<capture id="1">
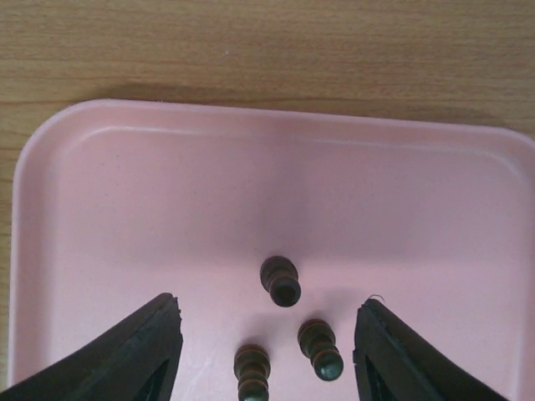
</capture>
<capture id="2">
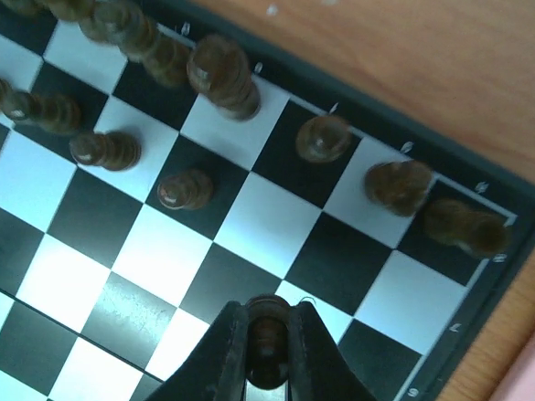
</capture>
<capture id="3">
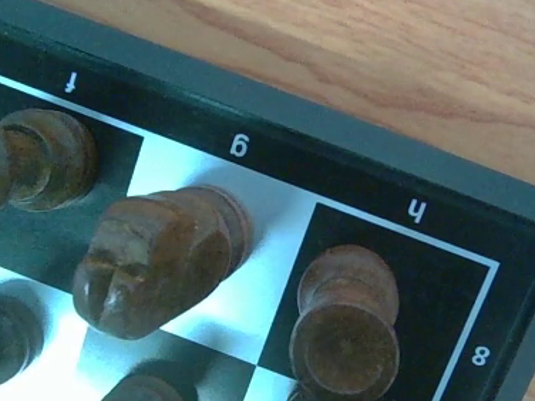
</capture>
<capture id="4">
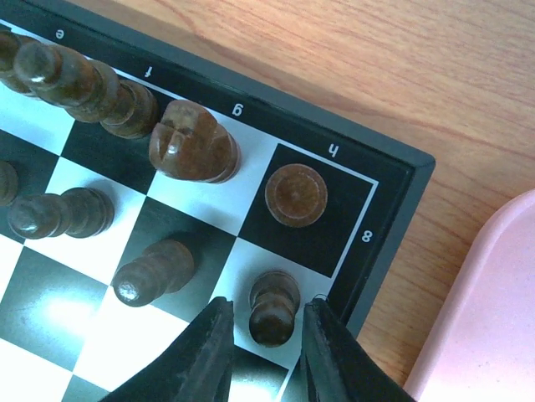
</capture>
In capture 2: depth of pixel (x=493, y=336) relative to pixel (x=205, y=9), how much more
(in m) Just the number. 0.021
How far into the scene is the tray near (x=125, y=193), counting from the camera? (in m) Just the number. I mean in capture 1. 0.133
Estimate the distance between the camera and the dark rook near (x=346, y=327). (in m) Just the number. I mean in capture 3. 0.065
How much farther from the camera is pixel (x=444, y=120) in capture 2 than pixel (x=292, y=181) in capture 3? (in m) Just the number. 0.052
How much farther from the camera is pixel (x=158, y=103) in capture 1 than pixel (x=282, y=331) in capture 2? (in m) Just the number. 0.033
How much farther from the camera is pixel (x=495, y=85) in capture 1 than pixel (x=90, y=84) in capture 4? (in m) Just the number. 0.075
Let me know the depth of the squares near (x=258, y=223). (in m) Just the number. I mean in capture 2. 0.140
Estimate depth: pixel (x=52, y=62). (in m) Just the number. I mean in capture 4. 0.062
